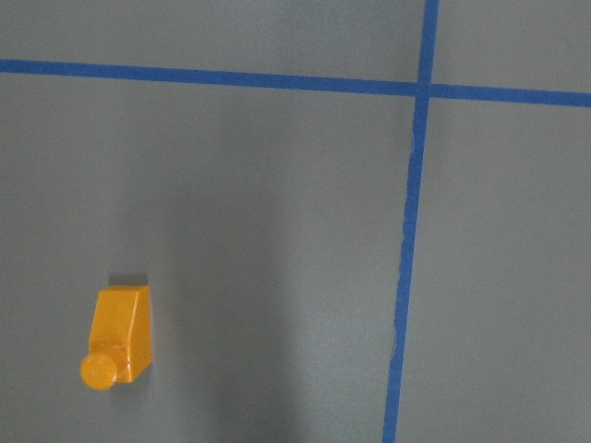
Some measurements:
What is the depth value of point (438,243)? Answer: I'd estimate 33.1cm.
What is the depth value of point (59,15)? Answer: I'd estimate 32.5cm.
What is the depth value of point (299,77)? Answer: I'd estimate 32.4cm.
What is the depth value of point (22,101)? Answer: I'd estimate 33.2cm.
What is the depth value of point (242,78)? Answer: I'd estimate 32.5cm.
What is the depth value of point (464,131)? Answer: I'd estimate 32.3cm.
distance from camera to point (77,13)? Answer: Estimated at 32.5cm.
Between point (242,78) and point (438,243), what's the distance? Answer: Approximately 19.7cm.
